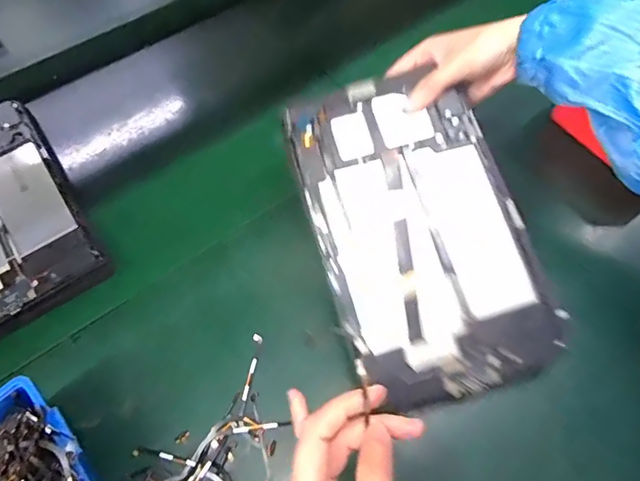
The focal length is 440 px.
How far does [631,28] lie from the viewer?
0.308m

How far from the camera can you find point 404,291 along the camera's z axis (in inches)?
13.26

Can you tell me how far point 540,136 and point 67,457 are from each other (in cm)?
48.0

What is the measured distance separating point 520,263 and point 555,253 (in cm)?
9.5

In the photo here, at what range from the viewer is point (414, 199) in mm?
352

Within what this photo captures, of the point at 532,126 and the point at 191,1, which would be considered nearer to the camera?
the point at 532,126

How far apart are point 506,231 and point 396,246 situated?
92 mm

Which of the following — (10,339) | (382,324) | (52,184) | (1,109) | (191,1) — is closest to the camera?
(382,324)

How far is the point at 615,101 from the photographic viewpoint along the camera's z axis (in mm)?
321

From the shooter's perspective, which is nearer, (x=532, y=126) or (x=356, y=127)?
(x=356, y=127)

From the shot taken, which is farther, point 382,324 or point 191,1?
point 191,1

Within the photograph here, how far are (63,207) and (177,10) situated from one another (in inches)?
12.60

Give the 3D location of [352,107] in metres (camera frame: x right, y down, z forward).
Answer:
(0.027, -0.112, 0.373)

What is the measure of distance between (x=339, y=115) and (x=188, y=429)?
274mm

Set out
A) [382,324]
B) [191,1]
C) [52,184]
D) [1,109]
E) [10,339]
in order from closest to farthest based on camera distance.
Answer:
[382,324] < [10,339] < [52,184] < [1,109] < [191,1]

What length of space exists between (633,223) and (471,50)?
0.734 feet

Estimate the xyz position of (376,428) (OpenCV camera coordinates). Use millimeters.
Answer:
(30, 101, 236)

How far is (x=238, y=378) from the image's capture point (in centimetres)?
34.8

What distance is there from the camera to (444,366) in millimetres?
321

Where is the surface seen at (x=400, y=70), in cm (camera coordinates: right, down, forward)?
(7.2, -15.2, 39.5)

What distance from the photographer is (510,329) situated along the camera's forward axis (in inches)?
12.96

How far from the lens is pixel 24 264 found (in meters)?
0.377

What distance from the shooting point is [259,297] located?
1.244ft
